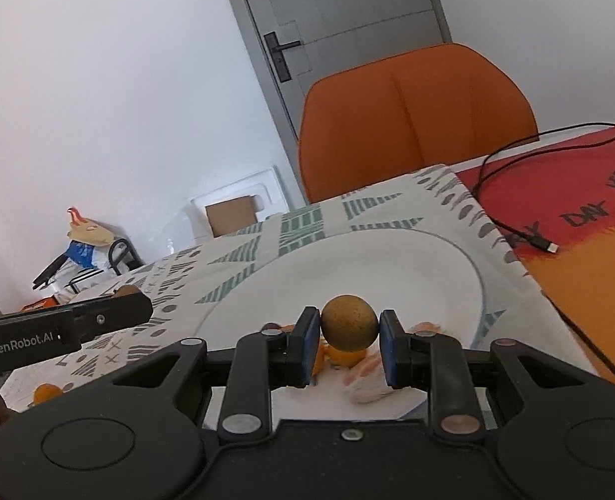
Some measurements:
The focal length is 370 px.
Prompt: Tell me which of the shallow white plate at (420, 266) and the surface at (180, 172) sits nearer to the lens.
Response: the shallow white plate at (420, 266)

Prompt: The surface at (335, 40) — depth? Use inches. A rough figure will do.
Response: 56 inches

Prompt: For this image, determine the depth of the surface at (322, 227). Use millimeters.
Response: 439 millimeters

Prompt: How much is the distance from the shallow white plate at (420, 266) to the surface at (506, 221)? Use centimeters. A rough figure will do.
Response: 13 centimeters

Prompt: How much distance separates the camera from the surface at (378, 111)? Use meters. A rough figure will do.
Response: 0.70 meters

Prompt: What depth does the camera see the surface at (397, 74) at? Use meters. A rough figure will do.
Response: 0.70 meters

